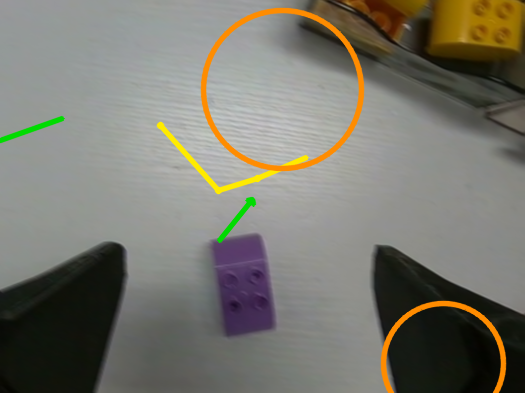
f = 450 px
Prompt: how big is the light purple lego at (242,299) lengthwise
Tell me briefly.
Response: Somewhere around 6.0 centimetres.

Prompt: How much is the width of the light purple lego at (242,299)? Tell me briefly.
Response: Around 3.1 centimetres, I'd say.

